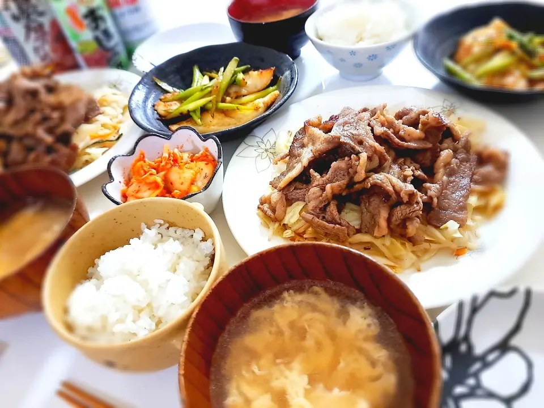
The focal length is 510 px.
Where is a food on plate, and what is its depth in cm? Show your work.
Location: (385, 184)
Opposite edges: (271, 184), (501, 184)
Apparent size = 501 − 271 = 230 px
Actual size ≈ 17.1 cm
Depth = focal length × actual size ÷ apparent size = 510 × 17.1 ÷ 230 = 37.9 cm
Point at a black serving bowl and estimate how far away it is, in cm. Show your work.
Location: (208, 63)
Opposite edges: (128, 100), (293, 63)
Apparent size = √((293 − 128)² + (100 − 63)²) = 169 px
Actual size ≈ 16.9 cm
Depth = focal length × actual size ÷ apparent size = 510 × 16.9 ÷ 169 = 51.0 cm
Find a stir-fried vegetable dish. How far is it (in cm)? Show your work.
Location: (219, 97)
Opposite edges: (156, 110), (278, 86)
Apparent size = √((278 − 156)² + (110 − 86)²) = 124 px
Actual size ≈ 12.1 cm
Depth = focal length × actual size ÷ apparent size = 510 × 12.1 ÷ 124 = 49.8 cm
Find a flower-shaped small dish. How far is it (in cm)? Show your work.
Location: (156, 151)
Opposite edges: (107, 167), (222, 161)
Apparent size = √((222 − 107)² + (167 − 161)²) = 115 px
Actual size ≈ 9.2 cm
Depth = focal length × actual size ÷ apparent size = 510 × 9.2 ÷ 115 = 40.8 cm
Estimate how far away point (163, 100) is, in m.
0.497
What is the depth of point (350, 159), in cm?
38.0
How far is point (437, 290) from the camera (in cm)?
33.1
